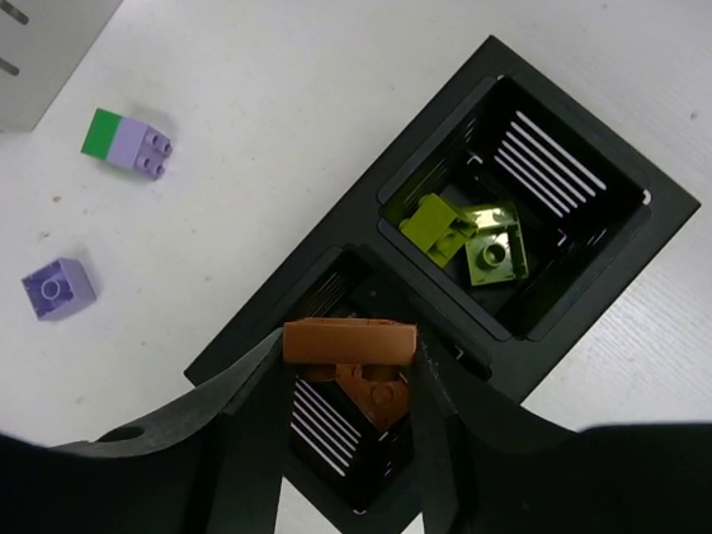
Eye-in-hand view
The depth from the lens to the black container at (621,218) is 19.8 cm.
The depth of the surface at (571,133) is 19.7 cm.
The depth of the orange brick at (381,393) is 28.9 cm.
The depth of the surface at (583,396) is 30.6 cm.
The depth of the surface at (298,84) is 34.8 cm.
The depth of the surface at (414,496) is 18.9 cm.
